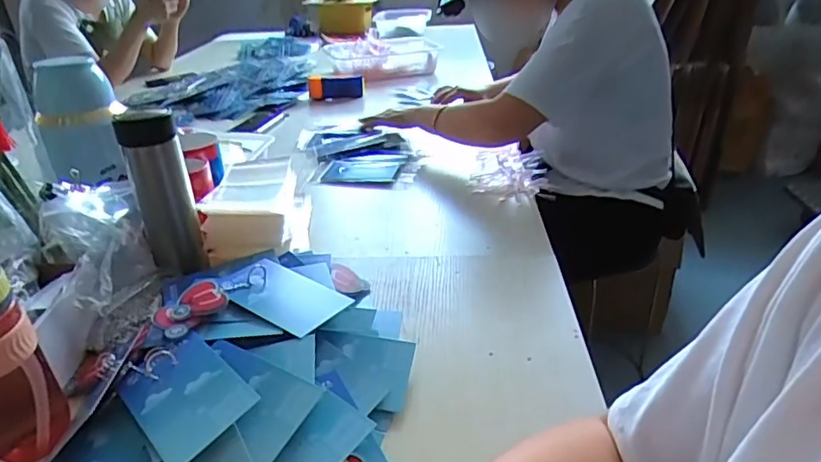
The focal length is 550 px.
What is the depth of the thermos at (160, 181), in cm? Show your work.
Edge pixels: (139, 110), (186, 274)
True span across the view ≈ 20.9 cm
Apparent span = √((186 - 139)² + (274 - 110)²) = 171 px
Depth = focal length · true span / apparent span = 550 · 20.9 / 171 = 67.2 cm
